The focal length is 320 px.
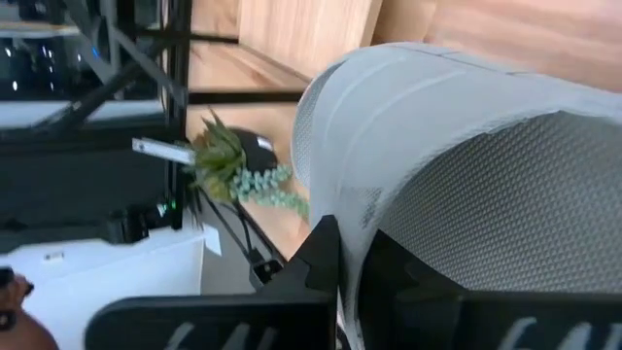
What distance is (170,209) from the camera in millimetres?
829

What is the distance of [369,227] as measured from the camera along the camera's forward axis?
76mm

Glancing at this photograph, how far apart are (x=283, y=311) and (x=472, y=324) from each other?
22 millimetres

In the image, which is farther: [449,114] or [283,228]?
[283,228]

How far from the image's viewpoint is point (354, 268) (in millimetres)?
82

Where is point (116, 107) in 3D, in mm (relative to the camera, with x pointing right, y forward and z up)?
(-394, 615, 134)

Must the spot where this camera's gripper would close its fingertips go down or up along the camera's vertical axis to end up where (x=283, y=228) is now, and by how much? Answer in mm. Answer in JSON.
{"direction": "down", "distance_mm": 59}

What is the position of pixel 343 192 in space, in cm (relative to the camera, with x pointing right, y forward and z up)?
(0.8, 9.3, -0.5)

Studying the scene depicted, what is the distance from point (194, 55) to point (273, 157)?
321mm

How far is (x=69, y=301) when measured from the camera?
250.8 centimetres

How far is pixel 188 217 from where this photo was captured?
87.1 centimetres

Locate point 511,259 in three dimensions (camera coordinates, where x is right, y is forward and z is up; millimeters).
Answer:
(82, 132, -35)

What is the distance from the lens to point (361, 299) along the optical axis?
0.270 feet

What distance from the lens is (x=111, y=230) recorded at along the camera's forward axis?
732 millimetres

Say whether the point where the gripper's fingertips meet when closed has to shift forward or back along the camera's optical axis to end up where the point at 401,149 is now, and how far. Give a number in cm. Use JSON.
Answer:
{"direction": "back", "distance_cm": 3.5}

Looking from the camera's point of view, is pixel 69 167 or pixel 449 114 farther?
pixel 69 167

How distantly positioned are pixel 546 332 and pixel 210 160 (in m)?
0.392

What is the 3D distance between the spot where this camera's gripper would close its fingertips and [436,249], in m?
0.060

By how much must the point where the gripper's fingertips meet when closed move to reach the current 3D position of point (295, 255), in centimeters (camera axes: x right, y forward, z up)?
(-1.5, -3.5, 0.0)

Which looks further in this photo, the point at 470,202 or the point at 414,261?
the point at 470,202

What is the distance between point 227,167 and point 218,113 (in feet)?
0.661

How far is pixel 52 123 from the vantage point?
0.552 m

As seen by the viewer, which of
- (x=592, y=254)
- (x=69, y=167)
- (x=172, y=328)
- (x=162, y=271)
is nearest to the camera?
(x=172, y=328)

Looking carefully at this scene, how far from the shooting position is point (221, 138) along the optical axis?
393 millimetres

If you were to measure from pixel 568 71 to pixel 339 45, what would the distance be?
161 millimetres

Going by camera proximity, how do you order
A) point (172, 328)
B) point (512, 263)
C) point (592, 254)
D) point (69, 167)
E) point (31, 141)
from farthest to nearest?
point (69, 167), point (31, 141), point (512, 263), point (592, 254), point (172, 328)

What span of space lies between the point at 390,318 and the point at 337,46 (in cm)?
24.8
